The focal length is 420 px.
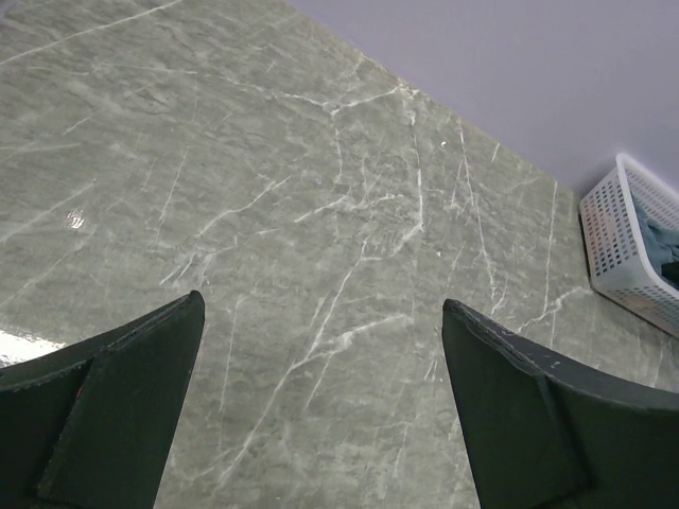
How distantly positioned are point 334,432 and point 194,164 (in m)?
0.281

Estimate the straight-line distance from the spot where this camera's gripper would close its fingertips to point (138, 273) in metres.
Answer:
0.242

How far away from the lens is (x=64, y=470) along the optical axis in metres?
0.076

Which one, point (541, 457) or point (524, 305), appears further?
point (524, 305)

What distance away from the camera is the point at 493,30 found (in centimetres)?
57.1

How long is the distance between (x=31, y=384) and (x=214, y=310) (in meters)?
0.289

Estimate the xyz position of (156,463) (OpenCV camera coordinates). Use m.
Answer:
(-0.050, 0.057, 0.114)

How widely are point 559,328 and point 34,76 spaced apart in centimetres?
67.6

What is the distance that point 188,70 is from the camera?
0.444m

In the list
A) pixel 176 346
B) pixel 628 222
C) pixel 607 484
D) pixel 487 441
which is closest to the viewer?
pixel 607 484

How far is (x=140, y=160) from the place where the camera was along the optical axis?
1.229 feet

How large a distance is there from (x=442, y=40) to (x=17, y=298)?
0.592 m

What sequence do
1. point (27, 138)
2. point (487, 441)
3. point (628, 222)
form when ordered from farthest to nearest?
point (628, 222) → point (27, 138) → point (487, 441)

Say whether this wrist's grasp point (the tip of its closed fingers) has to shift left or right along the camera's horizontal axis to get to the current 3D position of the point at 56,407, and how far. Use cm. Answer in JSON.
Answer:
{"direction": "left", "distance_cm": 4.4}

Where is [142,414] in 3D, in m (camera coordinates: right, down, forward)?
(-0.050, 0.040, 0.105)

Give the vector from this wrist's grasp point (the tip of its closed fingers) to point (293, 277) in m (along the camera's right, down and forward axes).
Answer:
(-0.037, 0.002, 0.255)

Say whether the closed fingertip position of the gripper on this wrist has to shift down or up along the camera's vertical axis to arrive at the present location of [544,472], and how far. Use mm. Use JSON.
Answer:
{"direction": "down", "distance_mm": 22}

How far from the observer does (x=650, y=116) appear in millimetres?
640

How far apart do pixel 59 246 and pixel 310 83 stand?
355mm

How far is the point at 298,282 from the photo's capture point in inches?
15.98

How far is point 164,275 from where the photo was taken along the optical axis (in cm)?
34.5

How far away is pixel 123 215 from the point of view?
0.347 metres

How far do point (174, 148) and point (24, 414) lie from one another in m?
0.371

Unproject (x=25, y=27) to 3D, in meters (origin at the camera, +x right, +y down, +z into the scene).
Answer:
(-0.281, -0.208, 0.371)

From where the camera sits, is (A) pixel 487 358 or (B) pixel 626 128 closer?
(A) pixel 487 358

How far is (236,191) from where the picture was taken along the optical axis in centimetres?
41.2
